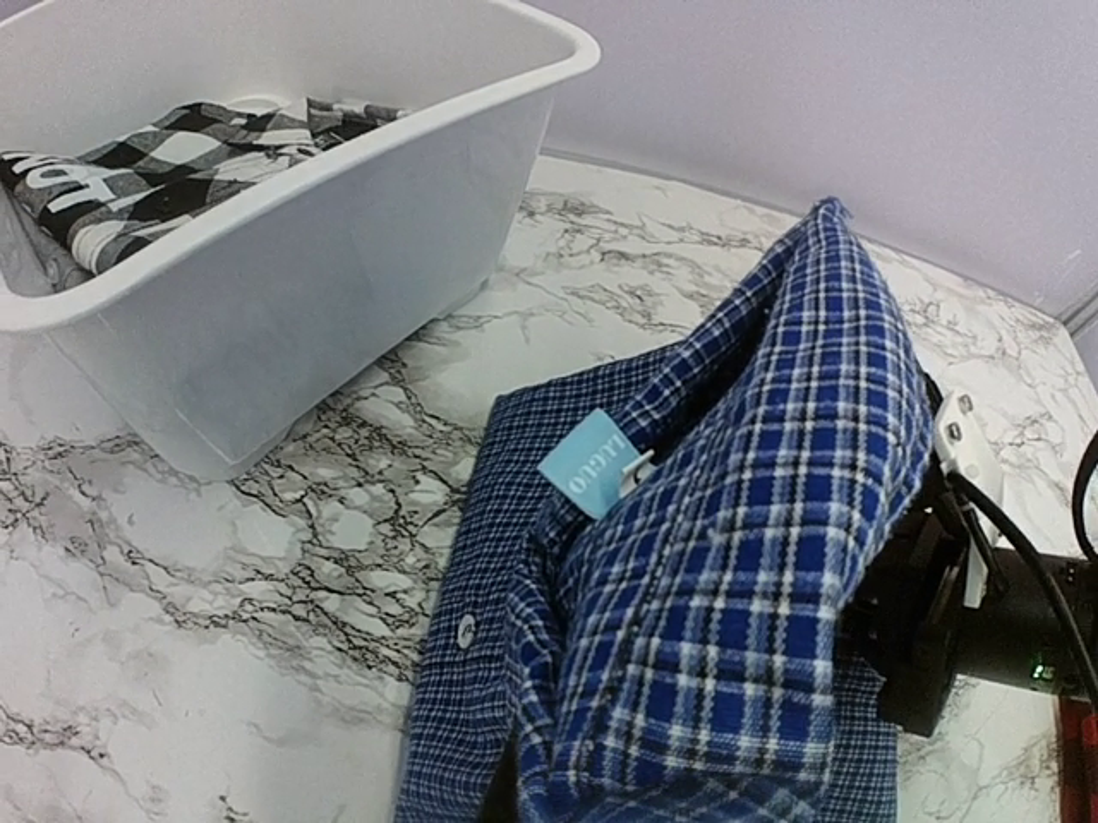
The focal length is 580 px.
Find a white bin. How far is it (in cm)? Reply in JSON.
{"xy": [215, 335], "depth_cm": 17.2}
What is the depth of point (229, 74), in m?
0.35
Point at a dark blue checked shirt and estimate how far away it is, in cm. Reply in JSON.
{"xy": [649, 643], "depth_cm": 7.5}
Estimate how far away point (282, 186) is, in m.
0.14
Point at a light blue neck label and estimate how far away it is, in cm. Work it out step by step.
Location: (585, 467)
Endpoints: (566, 494), (624, 436)
Span in the image = √((624 − 566)² + (494 − 436)²) = 82 px
True span ≈ 1.7 cm
Distance = focal length × true span / span in the image = 580 × 1.7 / 82 = 12.0 cm
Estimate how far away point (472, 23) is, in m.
0.26
